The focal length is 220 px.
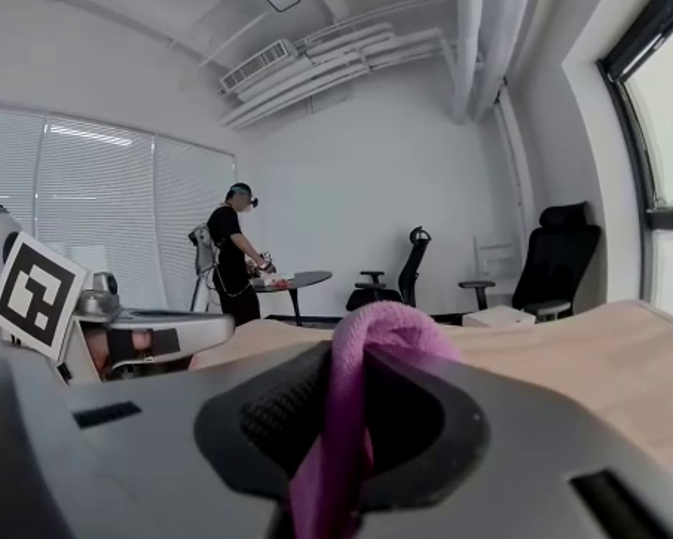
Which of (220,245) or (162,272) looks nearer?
(220,245)

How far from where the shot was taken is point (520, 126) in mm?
1172

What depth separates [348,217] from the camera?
232.3 cm

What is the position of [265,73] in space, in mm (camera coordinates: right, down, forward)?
(-769, -1972, 1720)

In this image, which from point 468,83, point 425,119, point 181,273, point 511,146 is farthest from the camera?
point 181,273

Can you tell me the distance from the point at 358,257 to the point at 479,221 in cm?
123.7

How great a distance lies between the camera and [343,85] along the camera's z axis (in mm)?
2063

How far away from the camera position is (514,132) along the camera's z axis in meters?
1.159

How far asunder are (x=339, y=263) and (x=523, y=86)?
92.07 inches

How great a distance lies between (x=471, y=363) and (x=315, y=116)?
2.793 m

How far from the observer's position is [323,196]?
240.4 centimetres

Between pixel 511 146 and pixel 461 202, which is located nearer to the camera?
pixel 511 146

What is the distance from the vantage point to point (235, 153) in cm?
253.2

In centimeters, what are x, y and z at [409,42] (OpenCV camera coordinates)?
(63.4, -197.3, 130.3)

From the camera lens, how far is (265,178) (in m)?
2.701

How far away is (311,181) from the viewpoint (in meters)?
2.435

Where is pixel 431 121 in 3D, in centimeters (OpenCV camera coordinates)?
(93.1, -142.6, 177.2)

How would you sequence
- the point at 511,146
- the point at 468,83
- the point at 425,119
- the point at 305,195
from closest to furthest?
the point at 468,83
the point at 511,146
the point at 425,119
the point at 305,195

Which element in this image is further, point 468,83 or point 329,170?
point 329,170

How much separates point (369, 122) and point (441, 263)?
1.650 meters

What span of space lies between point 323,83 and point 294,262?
2.049 metres

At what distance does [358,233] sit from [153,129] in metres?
2.388

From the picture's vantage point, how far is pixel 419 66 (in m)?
1.670
